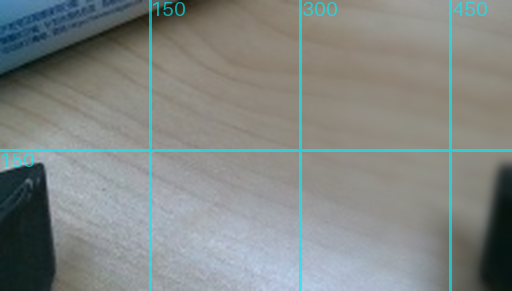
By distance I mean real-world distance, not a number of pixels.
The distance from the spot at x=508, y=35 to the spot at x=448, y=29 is 0.015 m.
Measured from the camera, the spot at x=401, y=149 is 0.117 m away.
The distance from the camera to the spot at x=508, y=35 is 0.135 m.
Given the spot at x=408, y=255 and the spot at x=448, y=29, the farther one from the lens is the spot at x=448, y=29.
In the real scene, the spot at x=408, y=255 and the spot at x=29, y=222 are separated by 0.073 m, point to point.
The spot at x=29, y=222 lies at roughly 0.077 m from the camera.
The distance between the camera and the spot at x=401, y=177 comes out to 0.114 m.
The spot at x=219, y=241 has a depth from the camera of 0.105 m.
